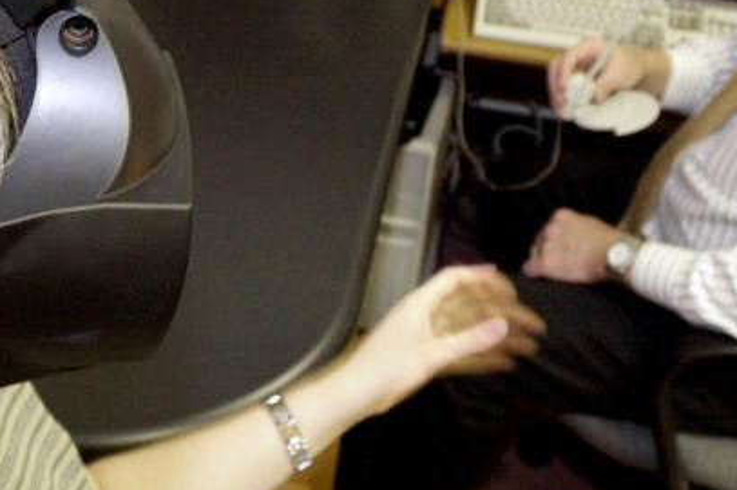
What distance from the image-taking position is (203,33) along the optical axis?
162 cm

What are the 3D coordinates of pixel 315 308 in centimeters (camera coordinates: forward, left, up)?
(117, 5, -6)

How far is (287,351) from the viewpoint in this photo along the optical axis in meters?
1.11

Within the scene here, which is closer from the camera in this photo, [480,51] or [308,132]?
[308,132]

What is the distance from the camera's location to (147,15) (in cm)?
165

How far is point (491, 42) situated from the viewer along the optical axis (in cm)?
199

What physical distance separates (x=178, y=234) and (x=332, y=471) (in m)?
1.10

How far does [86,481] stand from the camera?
899 millimetres

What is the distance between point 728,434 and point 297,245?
0.66 meters

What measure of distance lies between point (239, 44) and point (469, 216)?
1.15 m

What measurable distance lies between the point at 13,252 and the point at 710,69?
1628 mm

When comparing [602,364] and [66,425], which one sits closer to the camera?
[66,425]

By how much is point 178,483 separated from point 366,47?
0.80 metres

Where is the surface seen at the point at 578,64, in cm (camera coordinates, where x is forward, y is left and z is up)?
(193, -32, 28)

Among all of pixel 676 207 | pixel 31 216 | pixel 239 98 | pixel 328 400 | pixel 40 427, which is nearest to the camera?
pixel 31 216

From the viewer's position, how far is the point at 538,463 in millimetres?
2227

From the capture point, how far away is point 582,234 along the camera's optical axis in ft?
5.73

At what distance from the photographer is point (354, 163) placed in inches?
54.6

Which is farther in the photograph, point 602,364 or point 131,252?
point 602,364

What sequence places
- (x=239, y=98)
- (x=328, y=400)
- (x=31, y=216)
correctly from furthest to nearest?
(x=239, y=98) > (x=328, y=400) > (x=31, y=216)

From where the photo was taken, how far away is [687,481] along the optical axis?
159 centimetres

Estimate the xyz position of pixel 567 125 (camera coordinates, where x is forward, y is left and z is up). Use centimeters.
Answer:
(258, -41, 25)

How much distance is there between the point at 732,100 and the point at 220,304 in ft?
3.04
